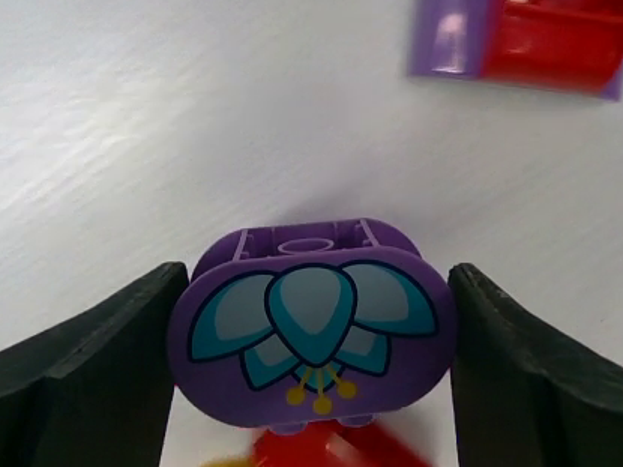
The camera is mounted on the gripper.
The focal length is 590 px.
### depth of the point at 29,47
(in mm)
173 mm

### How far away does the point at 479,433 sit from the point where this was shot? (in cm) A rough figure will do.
11 cm

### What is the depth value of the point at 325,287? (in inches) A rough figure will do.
5 in

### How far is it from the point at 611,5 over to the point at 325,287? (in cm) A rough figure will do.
9 cm

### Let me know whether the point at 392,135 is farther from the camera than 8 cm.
yes

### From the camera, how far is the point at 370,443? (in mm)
178 mm

